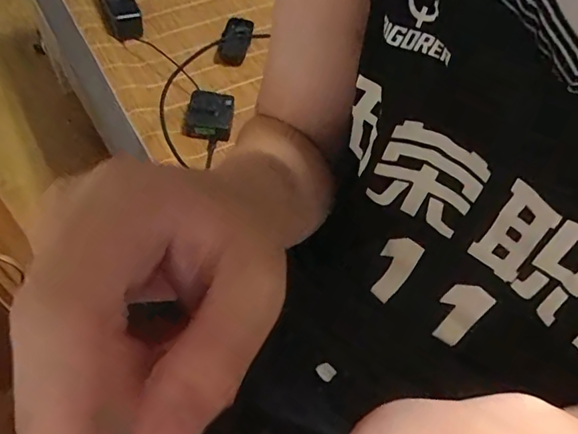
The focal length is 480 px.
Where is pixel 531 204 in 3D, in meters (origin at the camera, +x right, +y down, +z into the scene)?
(0.132, -0.007, 0.264)

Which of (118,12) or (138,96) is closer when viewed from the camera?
(138,96)

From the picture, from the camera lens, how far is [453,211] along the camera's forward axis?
0.31 meters

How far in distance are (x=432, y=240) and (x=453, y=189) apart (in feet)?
0.14

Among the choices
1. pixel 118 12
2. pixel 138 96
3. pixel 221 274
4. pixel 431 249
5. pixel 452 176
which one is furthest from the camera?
pixel 118 12

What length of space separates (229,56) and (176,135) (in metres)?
0.21

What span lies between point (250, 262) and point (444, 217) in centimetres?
20.0

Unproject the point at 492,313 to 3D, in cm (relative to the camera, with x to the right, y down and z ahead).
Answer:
(13.0, 6.2, 31.0)

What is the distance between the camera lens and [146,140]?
0.73 m

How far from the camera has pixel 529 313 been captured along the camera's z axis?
0.957 feet

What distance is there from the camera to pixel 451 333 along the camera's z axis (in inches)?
13.01

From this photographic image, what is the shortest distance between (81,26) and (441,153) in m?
0.80

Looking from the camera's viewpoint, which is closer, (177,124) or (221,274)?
(221,274)

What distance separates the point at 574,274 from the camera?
0.873 feet

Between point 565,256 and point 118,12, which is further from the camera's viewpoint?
point 118,12

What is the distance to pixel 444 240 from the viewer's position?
32.2cm

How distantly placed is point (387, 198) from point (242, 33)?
0.68 m

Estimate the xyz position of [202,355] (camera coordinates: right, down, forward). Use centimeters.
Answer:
(-2.2, 3.6, 12.1)

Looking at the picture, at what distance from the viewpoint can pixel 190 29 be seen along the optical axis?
91.7 centimetres

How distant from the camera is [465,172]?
0.29 meters

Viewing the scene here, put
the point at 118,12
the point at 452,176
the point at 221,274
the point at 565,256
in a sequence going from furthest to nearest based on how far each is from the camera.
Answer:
the point at 118,12 → the point at 452,176 → the point at 565,256 → the point at 221,274

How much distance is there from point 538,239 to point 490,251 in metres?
0.04

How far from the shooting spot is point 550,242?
0.27 m
